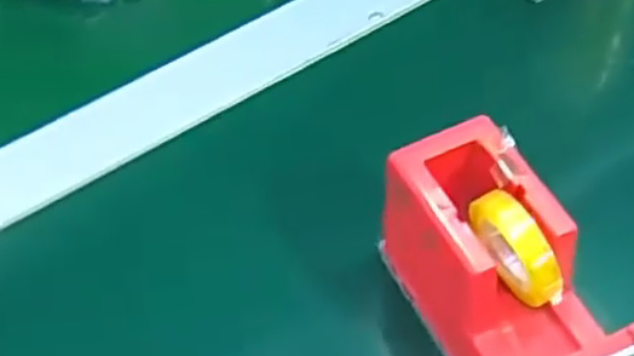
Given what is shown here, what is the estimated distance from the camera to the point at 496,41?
1.829 ft

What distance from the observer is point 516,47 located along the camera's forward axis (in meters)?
0.564

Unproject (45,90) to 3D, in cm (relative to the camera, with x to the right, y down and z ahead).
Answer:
(-26.5, -8.5, 86.5)

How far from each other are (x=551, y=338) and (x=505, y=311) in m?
0.022

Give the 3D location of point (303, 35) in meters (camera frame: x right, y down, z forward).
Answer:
(-0.008, -0.082, 0.517)

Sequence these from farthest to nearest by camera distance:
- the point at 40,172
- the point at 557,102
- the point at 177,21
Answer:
the point at 177,21 → the point at 557,102 → the point at 40,172

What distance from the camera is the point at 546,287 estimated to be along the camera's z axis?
0.333 metres

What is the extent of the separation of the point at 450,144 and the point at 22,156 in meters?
0.241

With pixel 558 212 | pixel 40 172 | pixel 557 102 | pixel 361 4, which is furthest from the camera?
pixel 557 102

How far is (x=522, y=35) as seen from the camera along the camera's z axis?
1.839ft

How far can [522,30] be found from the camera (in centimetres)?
56.0

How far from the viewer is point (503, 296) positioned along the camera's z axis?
37.0 centimetres

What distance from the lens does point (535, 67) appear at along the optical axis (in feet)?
1.887

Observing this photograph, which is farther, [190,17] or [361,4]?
[190,17]

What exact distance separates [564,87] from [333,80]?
0.563 feet

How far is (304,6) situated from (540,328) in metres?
0.256

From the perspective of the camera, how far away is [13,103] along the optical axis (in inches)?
33.71

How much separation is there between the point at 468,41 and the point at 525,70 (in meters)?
0.050

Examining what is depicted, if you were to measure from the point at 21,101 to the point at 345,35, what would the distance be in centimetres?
46.1

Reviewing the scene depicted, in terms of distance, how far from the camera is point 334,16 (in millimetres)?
524

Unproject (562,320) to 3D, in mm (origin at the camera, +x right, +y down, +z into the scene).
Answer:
(100, 58, 359)

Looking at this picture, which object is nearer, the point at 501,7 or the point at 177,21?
the point at 501,7

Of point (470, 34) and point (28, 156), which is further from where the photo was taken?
point (470, 34)
